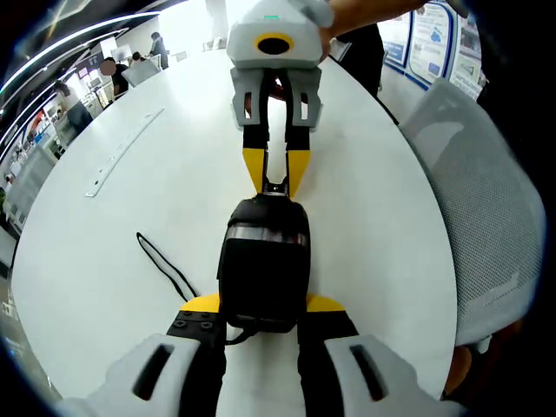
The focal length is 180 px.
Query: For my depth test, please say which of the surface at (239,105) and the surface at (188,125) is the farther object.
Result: the surface at (188,125)
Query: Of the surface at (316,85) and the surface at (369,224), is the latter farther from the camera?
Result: yep
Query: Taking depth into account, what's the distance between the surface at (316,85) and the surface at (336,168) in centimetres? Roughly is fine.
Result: 12 centimeters
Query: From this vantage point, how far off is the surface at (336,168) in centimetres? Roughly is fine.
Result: 22 centimeters
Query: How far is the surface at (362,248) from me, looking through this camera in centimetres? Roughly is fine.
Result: 16 centimeters
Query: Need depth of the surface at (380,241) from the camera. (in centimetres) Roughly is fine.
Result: 17 centimeters
